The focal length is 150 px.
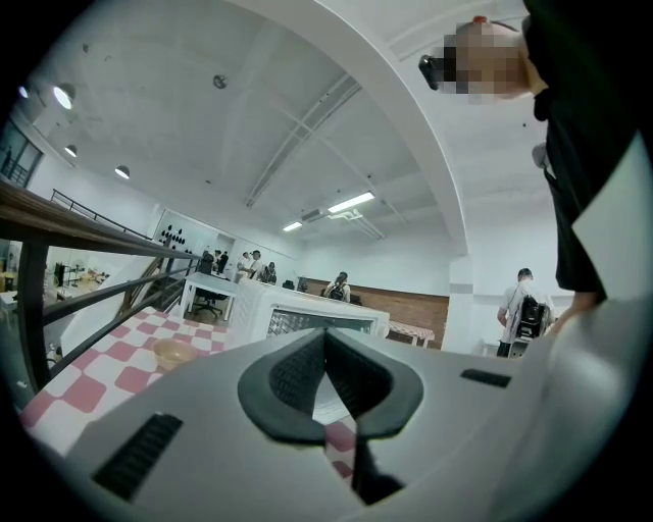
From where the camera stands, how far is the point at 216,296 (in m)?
2.608

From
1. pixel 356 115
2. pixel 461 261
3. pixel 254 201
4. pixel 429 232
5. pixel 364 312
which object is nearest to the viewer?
pixel 364 312

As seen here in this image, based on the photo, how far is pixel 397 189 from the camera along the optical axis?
9.412 feet

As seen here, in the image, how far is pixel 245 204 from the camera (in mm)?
5334

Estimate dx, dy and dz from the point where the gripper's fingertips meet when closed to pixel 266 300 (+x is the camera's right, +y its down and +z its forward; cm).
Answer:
(-10.0, 1.7, 12.4)

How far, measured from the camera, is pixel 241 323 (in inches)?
10.98

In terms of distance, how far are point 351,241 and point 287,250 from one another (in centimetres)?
273.9

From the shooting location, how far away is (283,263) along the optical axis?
6059 mm

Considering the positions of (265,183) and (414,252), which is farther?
(265,183)

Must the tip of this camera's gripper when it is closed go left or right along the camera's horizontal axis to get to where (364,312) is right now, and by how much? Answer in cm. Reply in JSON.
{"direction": "right", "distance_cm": 10.6}

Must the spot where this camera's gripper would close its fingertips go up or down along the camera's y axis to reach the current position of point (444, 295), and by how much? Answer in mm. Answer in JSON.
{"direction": "down", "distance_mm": 693}

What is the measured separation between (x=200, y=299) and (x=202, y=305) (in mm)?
652

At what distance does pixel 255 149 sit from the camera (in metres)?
2.829

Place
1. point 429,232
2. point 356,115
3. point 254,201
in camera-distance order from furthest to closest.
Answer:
1. point 254,201
2. point 429,232
3. point 356,115

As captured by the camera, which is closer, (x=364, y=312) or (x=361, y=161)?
(x=364, y=312)

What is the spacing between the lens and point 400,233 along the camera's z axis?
3595mm

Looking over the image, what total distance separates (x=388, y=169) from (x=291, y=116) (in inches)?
74.92

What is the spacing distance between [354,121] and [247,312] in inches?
109.29

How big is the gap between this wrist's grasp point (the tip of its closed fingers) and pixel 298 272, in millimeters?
6376

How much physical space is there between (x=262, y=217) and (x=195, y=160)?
3.074m

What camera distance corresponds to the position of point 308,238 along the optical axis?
6.642 m

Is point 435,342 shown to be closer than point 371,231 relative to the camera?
Yes

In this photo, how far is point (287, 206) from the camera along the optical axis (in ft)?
16.461

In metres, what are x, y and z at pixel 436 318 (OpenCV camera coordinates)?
(2.151, 1.191, 2.449)

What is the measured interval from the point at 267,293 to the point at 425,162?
1.411 meters

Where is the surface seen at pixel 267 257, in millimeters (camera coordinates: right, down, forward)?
(-2179, 28, 5778)

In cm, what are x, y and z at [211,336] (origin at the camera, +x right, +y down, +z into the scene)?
(-44.6, 32.1, 49.1)
